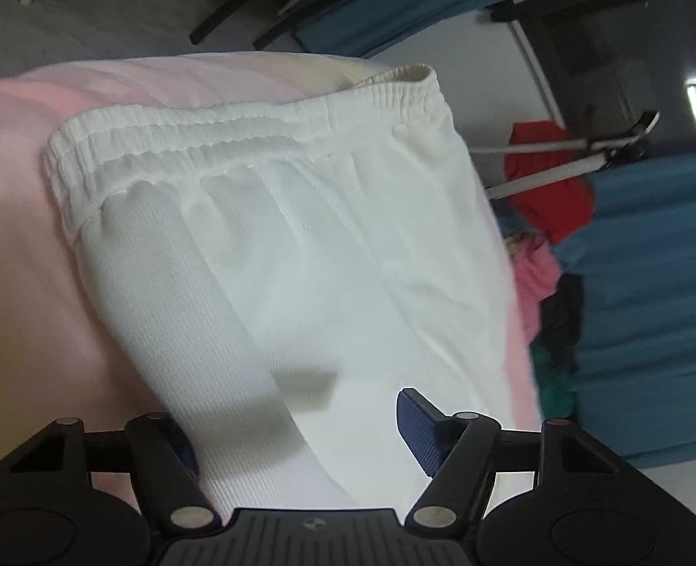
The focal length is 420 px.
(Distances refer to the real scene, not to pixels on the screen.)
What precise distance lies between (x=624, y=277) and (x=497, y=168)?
770 millimetres

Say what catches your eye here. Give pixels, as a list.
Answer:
- white trousers (289, 255)

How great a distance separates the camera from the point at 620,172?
132.2 centimetres

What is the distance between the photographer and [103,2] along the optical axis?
33.44 inches

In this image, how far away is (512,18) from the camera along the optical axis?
1.378m

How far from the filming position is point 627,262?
4.876ft

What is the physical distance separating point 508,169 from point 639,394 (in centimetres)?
132.3

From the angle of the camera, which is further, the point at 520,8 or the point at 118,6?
the point at 520,8

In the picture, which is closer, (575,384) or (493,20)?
(493,20)

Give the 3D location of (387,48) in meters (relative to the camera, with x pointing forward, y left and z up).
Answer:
(1.650, -0.200, 1.063)

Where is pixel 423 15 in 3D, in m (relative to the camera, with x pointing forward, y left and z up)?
(1.460, -0.343, 1.132)

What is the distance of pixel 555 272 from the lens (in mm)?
1493

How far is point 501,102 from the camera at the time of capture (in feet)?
5.118

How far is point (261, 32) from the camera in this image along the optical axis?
1453 millimetres

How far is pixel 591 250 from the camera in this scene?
60.74 inches

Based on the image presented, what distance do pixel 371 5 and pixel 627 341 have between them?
74.26 inches

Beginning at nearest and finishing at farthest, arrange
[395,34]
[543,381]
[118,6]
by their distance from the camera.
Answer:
[118,6] → [543,381] → [395,34]

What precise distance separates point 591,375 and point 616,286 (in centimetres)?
45.3
